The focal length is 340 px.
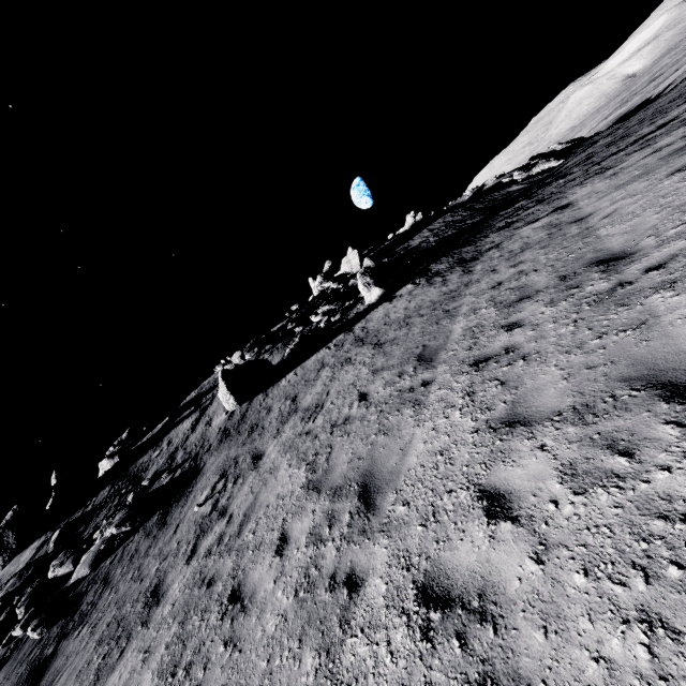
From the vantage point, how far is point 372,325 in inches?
616

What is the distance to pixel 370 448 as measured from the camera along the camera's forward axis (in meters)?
6.61

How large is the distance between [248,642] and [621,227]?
9506 mm

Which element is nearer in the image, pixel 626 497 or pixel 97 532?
pixel 626 497

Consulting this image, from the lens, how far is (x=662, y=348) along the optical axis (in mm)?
3473

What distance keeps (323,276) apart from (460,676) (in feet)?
121

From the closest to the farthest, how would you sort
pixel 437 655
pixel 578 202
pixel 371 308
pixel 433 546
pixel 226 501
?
pixel 437 655 → pixel 433 546 → pixel 226 501 → pixel 578 202 → pixel 371 308

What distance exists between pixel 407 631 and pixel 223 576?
4.92 m

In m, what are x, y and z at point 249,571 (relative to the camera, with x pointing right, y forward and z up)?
(-1.65, 6.02, -4.02)

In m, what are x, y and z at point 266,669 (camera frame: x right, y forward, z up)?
(-0.89, 3.96, -3.77)

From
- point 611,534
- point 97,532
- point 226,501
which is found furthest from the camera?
point 97,532

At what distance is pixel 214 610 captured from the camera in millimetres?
5766

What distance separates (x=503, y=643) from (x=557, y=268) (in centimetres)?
714

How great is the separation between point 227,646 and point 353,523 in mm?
2360

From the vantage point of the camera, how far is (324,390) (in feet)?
39.9

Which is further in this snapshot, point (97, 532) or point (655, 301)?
point (97, 532)

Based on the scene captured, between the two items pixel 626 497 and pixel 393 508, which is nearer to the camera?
pixel 626 497

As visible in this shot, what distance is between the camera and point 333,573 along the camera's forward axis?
4.49 meters

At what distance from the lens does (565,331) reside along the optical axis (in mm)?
5094

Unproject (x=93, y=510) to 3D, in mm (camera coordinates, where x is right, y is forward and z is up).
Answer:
(-12374, 17031, -8329)

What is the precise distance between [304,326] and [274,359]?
427cm

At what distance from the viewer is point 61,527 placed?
16.6 m

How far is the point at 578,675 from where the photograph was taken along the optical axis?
1.98 m
